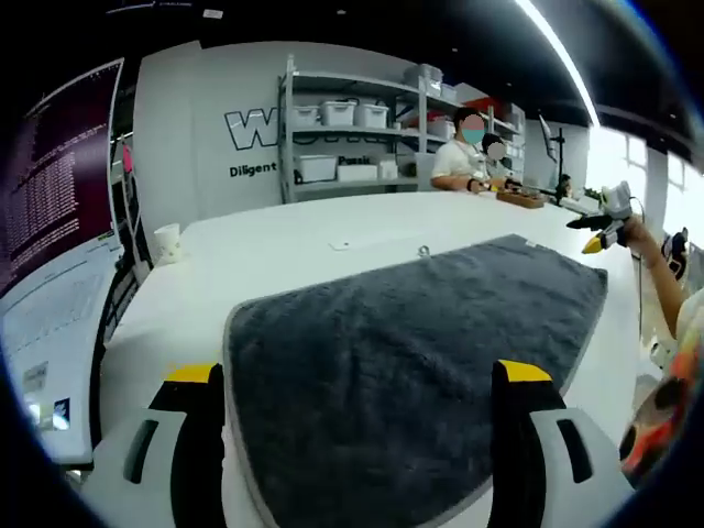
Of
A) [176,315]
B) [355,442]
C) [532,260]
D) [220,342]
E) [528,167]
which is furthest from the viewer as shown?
[528,167]

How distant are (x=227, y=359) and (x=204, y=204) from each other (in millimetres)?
2456

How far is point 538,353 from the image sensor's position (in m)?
0.19

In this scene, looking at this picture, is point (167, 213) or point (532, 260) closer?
point (532, 260)

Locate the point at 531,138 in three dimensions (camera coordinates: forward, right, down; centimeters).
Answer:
(354.3, 391.8, -282.3)

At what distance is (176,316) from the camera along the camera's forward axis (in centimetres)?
26.6

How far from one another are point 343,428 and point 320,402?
0.03m

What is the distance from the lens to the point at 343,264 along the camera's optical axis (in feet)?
1.36

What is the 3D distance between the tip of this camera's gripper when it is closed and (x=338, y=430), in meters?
0.08

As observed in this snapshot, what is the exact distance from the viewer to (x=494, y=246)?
18.57 inches

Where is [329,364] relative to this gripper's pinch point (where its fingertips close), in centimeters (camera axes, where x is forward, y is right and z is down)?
(7.8, -2.3, 4.3)

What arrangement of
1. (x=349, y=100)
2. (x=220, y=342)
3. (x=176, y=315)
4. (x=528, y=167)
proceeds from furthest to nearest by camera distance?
(x=528, y=167) > (x=349, y=100) > (x=176, y=315) > (x=220, y=342)

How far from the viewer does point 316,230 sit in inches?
23.61

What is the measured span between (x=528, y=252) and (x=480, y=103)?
4585 millimetres

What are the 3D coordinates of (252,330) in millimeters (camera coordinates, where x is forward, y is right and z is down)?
(242, -120, 76)

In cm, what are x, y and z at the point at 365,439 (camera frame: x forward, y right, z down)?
(13.4, 0.6, 12.6)

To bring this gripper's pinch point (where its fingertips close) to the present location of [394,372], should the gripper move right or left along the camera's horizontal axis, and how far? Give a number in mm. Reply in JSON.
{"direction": "right", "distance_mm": 37}

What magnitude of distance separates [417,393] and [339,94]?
9.723ft

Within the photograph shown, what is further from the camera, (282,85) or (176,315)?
(282,85)

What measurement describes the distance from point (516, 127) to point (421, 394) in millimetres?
5230

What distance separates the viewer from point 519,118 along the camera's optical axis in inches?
128.50

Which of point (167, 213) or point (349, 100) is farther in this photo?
point (349, 100)

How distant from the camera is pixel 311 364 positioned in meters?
0.20

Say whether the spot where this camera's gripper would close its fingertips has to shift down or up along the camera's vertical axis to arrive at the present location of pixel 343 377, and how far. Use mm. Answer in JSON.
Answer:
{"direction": "down", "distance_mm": 50}

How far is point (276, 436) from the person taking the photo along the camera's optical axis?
13.2cm

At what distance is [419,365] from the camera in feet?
0.65

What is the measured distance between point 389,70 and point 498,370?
3.50 metres
